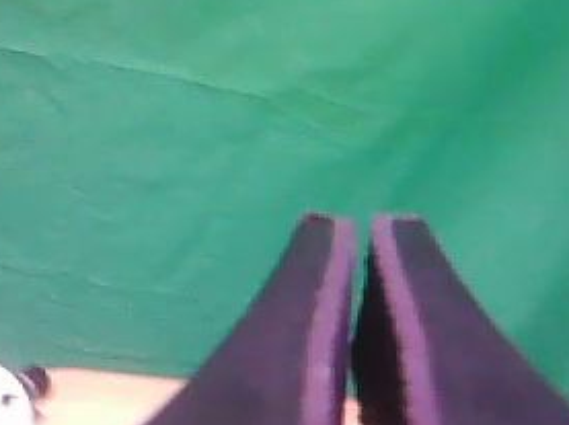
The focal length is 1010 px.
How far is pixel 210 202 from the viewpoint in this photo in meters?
1.030

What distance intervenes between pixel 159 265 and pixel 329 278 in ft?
3.153

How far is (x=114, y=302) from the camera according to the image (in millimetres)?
1064

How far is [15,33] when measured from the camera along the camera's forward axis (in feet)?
3.154

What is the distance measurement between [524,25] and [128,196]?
0.423 meters

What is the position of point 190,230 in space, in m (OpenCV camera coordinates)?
(-0.094, 0.017, 1.042)

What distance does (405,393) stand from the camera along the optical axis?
8.5cm

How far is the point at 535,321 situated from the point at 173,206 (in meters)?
0.372

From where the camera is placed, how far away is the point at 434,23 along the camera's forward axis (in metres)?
0.928

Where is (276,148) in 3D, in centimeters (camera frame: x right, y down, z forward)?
(-0.8, -6.3, 100.6)

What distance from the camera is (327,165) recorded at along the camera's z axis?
3.315ft

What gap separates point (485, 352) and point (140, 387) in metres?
0.813

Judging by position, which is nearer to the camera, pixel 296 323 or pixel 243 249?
pixel 296 323

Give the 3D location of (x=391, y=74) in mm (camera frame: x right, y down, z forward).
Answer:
(102, -132, 961)

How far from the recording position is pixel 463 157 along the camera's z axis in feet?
3.209

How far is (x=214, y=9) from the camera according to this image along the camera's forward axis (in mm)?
944

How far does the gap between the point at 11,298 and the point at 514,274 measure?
0.498 metres

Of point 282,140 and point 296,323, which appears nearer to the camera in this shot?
point 296,323

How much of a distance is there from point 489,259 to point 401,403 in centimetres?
92.5

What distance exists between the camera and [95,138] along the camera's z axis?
1003 millimetres
